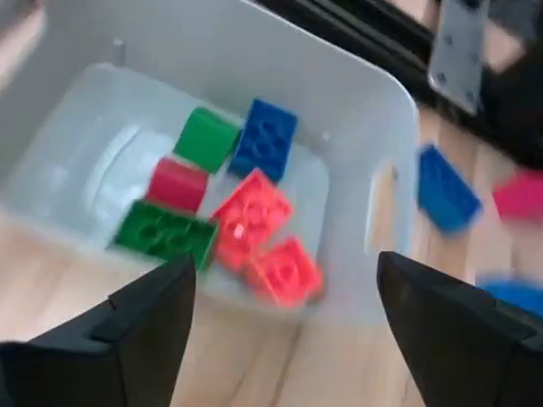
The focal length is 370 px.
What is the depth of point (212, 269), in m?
0.209
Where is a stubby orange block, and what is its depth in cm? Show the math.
Location: (255, 213)
Endpoints: (215, 253), (276, 188)
Apparent size = sqrt((276 - 215)^2 + (253 - 188)^2) = 89 px
Actual size: about 5.0 cm
Distance = focal length * actual size / apparent size = 370 * 5.0 / 89 = 20.8 cm
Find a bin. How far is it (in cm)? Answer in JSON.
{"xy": [53, 152], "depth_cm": 20.0}
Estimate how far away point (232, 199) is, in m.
0.202
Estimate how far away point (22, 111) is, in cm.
18.6
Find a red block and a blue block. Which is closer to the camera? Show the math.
Red block: pixel (179, 181), depth: about 19.9 cm
Blue block: pixel (269, 126), depth: about 22.9 cm
Comparison: 19.9 < 22.9
Closer to the camera: red block
